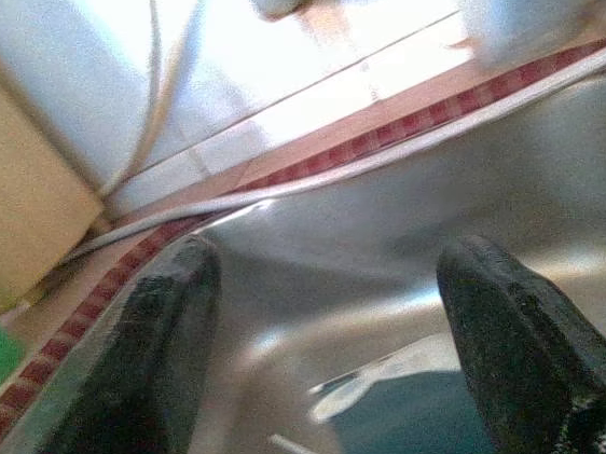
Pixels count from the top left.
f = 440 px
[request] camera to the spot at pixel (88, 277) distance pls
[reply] Around 368 mm.
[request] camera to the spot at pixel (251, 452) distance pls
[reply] Around 335 mm.
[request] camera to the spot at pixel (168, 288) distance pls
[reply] Around 72 mm.
